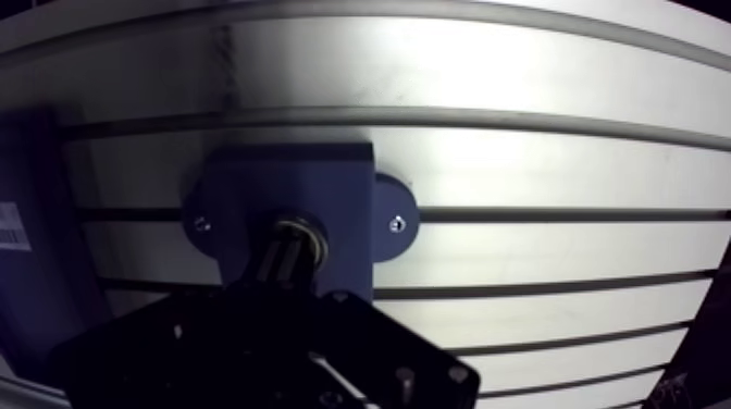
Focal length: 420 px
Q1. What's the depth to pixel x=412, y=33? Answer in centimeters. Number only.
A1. 16.6

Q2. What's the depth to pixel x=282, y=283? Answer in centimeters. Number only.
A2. 13.4

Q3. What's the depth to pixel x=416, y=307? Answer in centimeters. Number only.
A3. 23.5

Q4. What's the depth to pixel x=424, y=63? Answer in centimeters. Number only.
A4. 17.2

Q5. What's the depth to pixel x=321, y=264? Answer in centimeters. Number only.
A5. 18.4

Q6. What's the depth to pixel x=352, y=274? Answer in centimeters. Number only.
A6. 19.4

